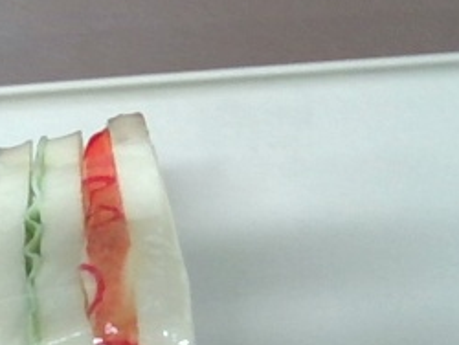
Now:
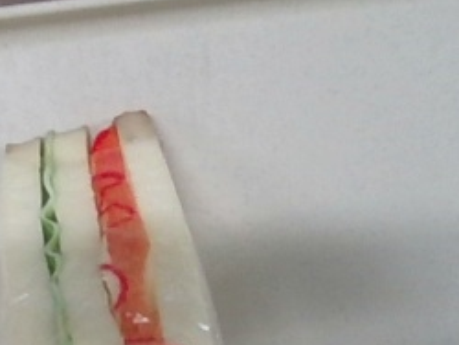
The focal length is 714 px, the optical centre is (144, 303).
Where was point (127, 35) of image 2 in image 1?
[257, 95]
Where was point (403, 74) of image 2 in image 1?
[445, 130]
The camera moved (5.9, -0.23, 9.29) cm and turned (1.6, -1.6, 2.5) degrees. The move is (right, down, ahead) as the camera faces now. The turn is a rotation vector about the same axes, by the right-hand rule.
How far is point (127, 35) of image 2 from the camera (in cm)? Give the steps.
Match in image 1: (257, 95)
Lens distortion: small
With the camera's turn undone = (257, 95) rotated by (-1.6, 1.6, -2.5) degrees = (268, 110)
Disparity in x = 268 - 127 = 141 px
Pixels from centre = 268 - 144 = 124 px
Depth = (focal length × move right - pixels from centre × move ahead) / disparity = (714 × 5.9 - 124 × 9.29) / 141 = (4212.6 - 1151.96) / 141 = 3060.64 / 141 = 21.7 cm
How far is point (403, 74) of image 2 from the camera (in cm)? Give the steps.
Match in image 1: (445, 130)
Lens distortion: small
With the camera's turn undone = (445, 130) rotated by (-1.6, 1.6, -2.5) degrees = (459, 136)
Disparity in y = 136 - 74 = 62 px
Pixels from centre = 136 - 303 = -167 px
Depth = (focal length × move down - pixels from centre × move ahead) / disparity = (714 × (-0.23) - (-167) × 9.29) / 62 = (-164.22 - (-1551.43)) / 62 = 1387.21 / 62 = 22.4 cm
